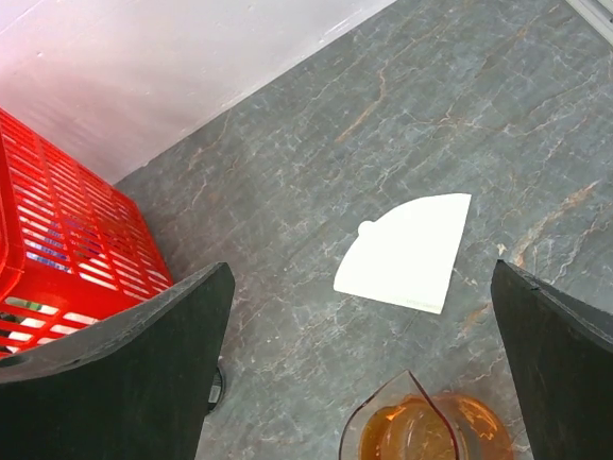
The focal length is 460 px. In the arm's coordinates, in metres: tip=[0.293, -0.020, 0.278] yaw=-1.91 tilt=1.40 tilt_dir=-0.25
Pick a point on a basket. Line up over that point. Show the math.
Basket: at (45, 274)
Going straight down, the gripper lands at: (507, 386)
Error right in the image ≈ -0.296 m
Error up in the image ≈ 0.073 m
Image right, in the arm's axes = (cos(yaw), sin(yaw)) = (cos(-1.91), sin(-1.91)) = (-0.333, -0.943)
Image up, in the arm's axes = (-sin(yaw), cos(yaw)) = (0.943, -0.333)
Move = error right * image right + error up * image up = -0.296 * (-0.333, -0.943) + 0.073 * (0.943, -0.333) = (0.167, 0.255) m
Goal = tip + move = (0.293, -0.020) + (0.167, 0.255) = (0.460, 0.235) m
Distance to move = sqrt(0.167^2 + 0.255^2) = 0.305 m
Lined up before the move (within 0.02 m)? 0.305 >= 0.02, so no
